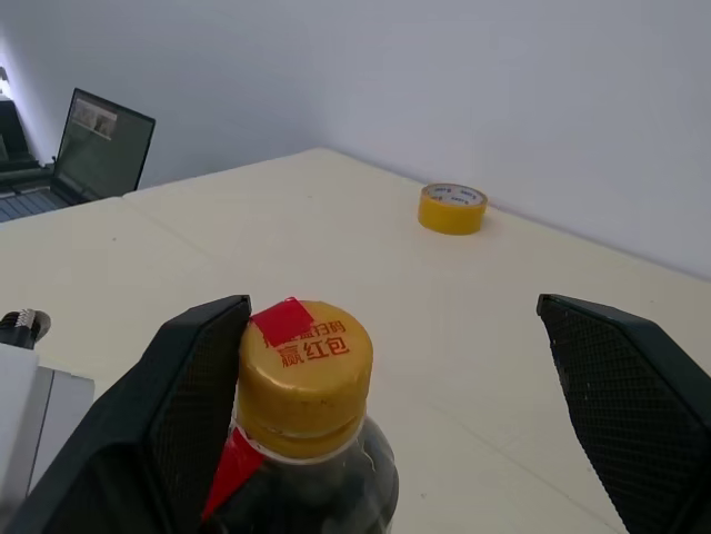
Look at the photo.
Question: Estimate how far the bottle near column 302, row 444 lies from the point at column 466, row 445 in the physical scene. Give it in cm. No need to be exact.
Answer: 25 cm

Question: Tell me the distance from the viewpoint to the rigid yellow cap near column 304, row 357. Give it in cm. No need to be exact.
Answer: 9 cm

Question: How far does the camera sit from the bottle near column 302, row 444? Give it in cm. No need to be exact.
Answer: 9 cm

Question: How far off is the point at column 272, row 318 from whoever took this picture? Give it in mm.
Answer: 91 mm

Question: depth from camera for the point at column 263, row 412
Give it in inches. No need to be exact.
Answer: 3 in

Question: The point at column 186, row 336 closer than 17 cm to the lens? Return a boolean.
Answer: True

